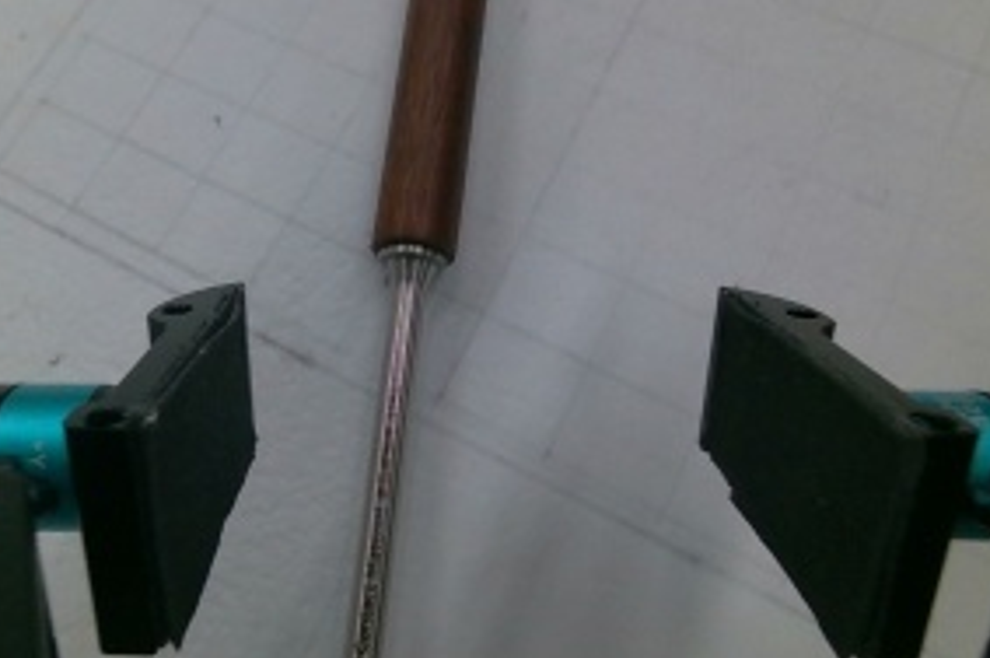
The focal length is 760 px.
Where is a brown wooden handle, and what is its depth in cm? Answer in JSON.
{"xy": [425, 176], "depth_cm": 15.2}
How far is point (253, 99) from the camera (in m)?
0.179
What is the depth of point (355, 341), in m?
0.160
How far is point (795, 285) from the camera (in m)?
0.155
